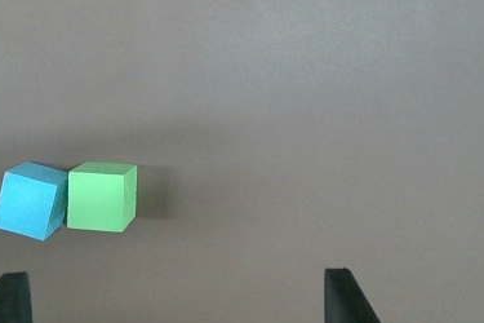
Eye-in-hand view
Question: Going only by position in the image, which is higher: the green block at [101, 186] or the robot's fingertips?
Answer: In the image, the green block at [101, 186] appears higher than the robot's fingertips.

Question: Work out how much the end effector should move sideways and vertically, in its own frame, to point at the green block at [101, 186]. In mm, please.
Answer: Go 101 mm to the left and 76 mm down.

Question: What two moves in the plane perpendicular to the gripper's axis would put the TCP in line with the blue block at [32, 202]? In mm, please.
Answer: To line the gripper up with the blue block at [32, 202] in its own frame, it should move 174 mm to the left and 94 mm down.

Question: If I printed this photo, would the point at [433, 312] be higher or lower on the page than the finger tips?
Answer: In the photo, the point at [433, 312] appears lower than the finger tips.

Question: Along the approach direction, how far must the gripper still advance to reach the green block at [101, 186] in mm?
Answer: Roughly 348 mm ahead of the tips.

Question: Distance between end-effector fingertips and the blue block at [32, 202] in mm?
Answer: About 404 mm straight-line.

